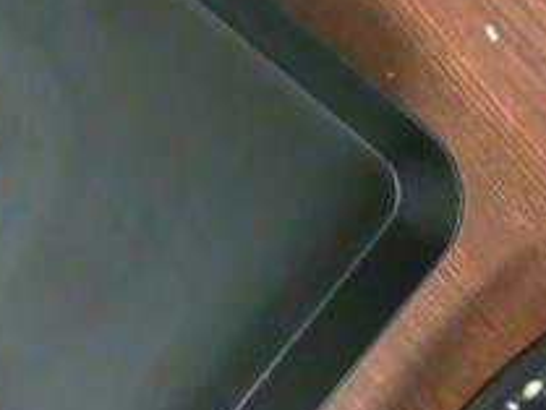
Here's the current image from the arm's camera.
Q1. Tell me the distance from the viewpoint to the point at 142,121.
A1. 27.2 centimeters

Q2. More than 70 centimeters between the camera and the point at 74,207?
A2. no

Q3. What distance is the point at 325,84 from the camera at?
A3. 26.5 centimeters

